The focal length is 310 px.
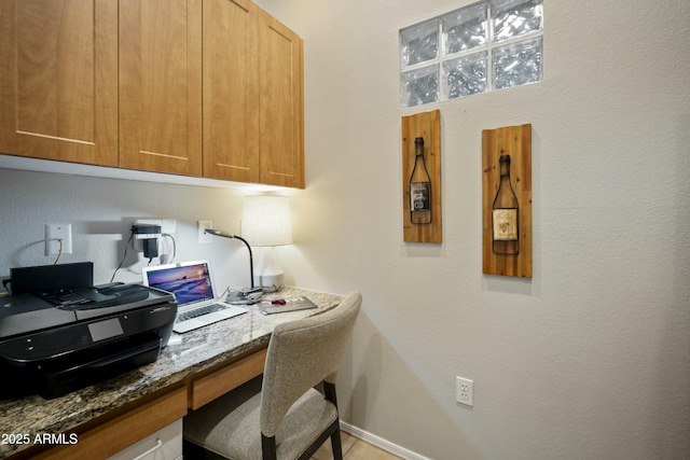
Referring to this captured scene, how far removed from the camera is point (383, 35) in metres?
1.65

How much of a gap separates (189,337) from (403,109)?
1421 mm

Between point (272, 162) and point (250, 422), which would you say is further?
point (272, 162)

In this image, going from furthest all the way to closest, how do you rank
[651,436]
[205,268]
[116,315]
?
[205,268] > [651,436] > [116,315]

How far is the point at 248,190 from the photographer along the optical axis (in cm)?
201

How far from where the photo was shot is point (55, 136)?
0.98m

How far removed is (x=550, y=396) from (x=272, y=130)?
1.82 m

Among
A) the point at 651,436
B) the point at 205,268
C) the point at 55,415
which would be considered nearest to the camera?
the point at 55,415

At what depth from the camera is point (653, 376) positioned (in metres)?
1.11

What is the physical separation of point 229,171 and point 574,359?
5.55 ft

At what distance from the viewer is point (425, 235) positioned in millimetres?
1523

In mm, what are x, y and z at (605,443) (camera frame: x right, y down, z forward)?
(990, 812, 1186)

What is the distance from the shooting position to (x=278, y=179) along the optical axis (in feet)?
5.87

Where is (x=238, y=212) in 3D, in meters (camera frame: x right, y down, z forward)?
(-0.67, -0.11, 1.98)

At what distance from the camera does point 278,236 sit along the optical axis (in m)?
1.84

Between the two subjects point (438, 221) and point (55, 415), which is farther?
point (438, 221)

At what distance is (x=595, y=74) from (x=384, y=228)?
1.06m

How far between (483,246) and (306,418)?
1.02 m

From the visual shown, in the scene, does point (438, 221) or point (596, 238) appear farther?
point (438, 221)

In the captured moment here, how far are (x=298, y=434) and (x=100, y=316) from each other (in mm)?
751

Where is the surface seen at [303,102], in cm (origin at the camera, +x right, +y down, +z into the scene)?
(-26, -80, 195)

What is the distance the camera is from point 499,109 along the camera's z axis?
4.42ft

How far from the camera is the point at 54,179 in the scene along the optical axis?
1248 millimetres
